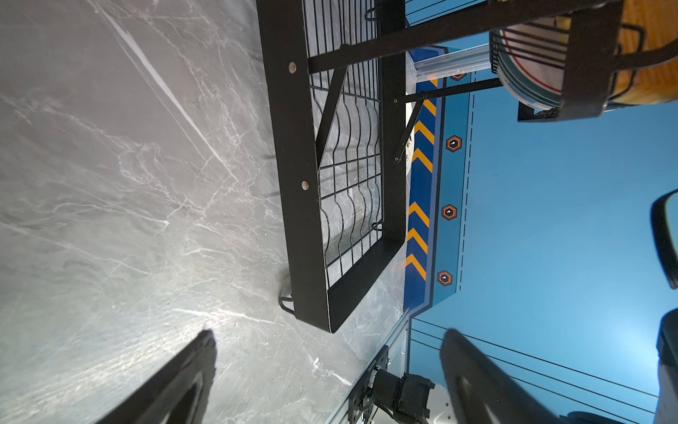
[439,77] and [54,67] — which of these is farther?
[439,77]

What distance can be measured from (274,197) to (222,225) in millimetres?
68

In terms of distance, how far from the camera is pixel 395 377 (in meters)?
0.537

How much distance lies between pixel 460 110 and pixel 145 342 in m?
0.835

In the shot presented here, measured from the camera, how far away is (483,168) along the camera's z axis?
0.684 meters

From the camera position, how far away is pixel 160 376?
0.227 feet

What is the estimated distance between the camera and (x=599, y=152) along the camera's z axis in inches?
21.90

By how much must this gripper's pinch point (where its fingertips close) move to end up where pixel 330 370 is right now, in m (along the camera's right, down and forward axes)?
(0.001, 0.211, 0.315)

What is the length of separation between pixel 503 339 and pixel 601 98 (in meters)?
0.774

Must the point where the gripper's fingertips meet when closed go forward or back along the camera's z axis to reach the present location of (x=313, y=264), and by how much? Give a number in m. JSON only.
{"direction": "forward", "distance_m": 0.147}

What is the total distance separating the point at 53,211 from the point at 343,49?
20.7 cm

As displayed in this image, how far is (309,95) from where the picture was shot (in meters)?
0.199

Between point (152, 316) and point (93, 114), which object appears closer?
point (93, 114)

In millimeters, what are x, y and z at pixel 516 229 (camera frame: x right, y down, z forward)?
(511, 55, 649)

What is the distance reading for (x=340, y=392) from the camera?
447 mm

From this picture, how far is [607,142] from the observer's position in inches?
21.55

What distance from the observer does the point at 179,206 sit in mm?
190

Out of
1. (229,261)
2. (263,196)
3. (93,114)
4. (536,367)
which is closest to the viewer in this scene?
(93,114)

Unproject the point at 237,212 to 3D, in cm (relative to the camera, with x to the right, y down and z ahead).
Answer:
(-9.2, 0.4, 23.4)

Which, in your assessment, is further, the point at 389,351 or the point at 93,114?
the point at 389,351

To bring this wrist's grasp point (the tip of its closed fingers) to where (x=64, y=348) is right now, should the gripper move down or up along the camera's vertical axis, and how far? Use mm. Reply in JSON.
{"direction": "down", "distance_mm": 29}

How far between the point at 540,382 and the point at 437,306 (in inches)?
11.42

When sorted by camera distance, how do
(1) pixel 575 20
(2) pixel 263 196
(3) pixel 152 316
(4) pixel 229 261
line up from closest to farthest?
(1) pixel 575 20, (3) pixel 152 316, (4) pixel 229 261, (2) pixel 263 196

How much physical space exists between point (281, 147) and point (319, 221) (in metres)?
0.076

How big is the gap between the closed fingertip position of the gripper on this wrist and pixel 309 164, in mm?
151

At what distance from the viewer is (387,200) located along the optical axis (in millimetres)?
480

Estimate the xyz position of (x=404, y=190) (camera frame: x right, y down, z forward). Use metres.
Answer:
(0.145, -0.032, 0.463)
